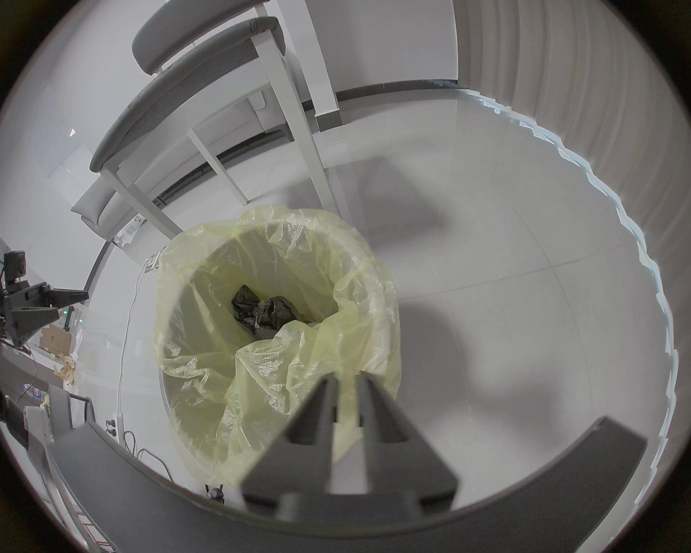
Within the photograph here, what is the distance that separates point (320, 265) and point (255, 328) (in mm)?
122

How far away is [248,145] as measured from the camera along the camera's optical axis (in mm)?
1092

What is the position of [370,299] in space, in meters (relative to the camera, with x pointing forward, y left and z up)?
(0.105, -0.014, -0.013)

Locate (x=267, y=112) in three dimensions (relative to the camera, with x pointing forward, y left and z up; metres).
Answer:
(0.706, 0.388, 0.825)

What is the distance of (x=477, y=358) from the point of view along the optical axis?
266 millimetres

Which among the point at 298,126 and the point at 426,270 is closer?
the point at 298,126

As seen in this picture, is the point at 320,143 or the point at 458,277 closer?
the point at 458,277

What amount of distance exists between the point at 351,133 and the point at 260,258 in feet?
3.070

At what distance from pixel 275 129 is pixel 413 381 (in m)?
1.231

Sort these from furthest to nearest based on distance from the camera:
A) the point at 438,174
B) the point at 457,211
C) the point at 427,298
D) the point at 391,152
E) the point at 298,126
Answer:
the point at 391,152 → the point at 438,174 → the point at 457,211 → the point at 427,298 → the point at 298,126

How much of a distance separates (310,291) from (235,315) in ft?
0.302

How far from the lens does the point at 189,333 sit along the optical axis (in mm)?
142

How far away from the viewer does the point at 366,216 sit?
47.6 centimetres

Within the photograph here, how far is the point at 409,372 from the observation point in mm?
286

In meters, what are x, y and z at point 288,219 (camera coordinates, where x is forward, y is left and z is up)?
(0.142, 0.045, 0.046)

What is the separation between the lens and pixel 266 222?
14.7cm

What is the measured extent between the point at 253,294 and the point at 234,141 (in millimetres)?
1130

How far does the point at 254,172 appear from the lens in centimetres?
82.0

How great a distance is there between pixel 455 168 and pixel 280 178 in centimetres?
66.7

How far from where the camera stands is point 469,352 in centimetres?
27.5

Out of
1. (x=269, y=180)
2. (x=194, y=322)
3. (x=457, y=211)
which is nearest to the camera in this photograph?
(x=194, y=322)

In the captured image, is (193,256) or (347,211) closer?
(193,256)

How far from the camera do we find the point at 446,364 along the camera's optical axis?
0.276 meters
